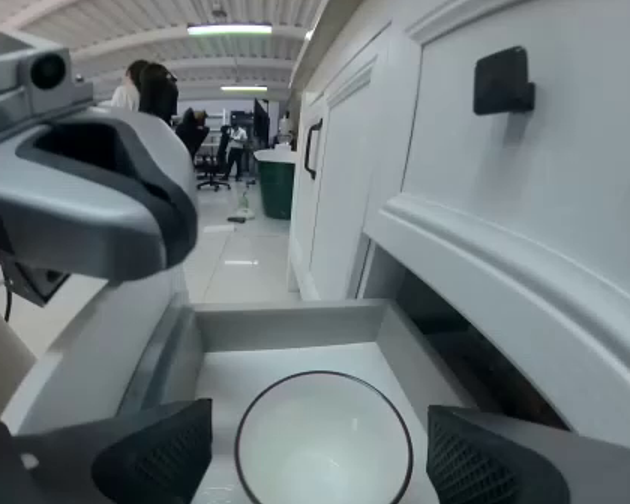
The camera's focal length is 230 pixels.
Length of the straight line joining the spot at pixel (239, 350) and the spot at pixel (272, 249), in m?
1.356 m.
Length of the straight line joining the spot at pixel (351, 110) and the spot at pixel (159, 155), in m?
0.288 m.
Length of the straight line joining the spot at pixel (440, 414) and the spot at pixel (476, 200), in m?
0.106 m.
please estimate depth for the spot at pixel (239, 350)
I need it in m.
0.225 m.
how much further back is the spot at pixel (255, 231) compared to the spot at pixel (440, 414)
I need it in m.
1.808 m.
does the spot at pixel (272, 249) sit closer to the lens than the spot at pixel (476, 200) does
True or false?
False.
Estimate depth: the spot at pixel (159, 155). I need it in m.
0.070 m.
